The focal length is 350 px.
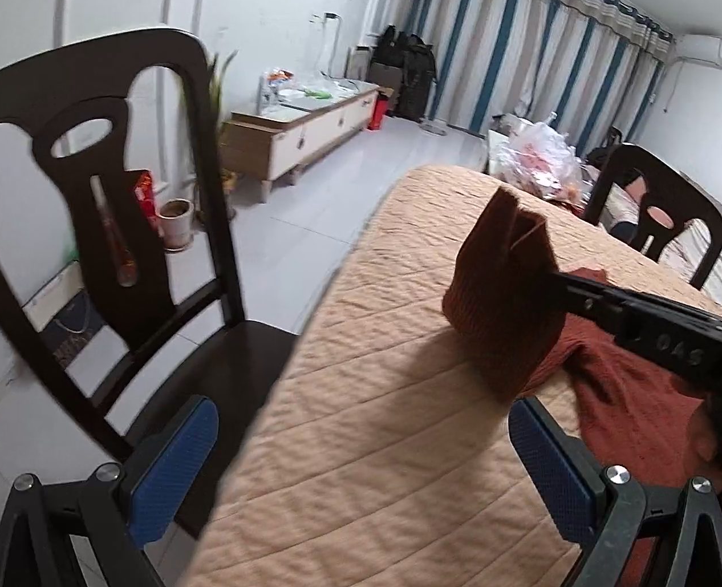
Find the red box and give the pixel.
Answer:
[145,199]

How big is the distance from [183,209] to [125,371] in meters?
1.09

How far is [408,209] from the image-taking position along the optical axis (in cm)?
36.8

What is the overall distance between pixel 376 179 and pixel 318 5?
1269 millimetres

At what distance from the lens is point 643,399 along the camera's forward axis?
221 millimetres

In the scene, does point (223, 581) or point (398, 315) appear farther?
point (398, 315)

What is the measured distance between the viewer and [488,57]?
2988 mm

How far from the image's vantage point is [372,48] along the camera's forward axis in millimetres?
2944

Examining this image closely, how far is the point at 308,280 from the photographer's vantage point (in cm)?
135.8

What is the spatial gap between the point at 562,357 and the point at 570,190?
1.46m

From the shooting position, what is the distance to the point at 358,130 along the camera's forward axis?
2752 mm

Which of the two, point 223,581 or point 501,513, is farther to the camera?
point 501,513

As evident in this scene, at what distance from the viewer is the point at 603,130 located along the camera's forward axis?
2.99 m

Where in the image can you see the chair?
(82,222)

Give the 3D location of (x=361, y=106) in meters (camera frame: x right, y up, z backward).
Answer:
(0.007, 1.390, -2.360)

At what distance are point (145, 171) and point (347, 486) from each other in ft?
4.01

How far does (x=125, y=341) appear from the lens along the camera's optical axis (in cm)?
40.2

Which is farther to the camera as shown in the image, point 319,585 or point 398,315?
point 398,315

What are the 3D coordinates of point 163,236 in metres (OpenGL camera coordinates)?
(-0.788, 0.229, -1.236)
